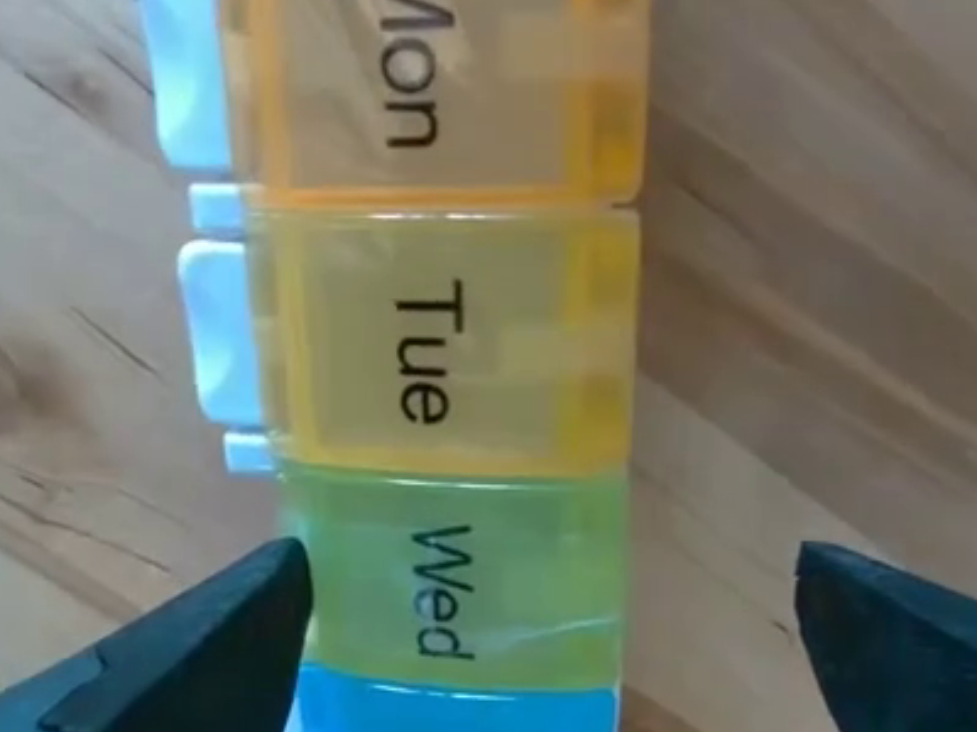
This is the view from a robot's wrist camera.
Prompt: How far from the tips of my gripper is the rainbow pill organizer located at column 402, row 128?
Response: Roughly 6.0 cm.

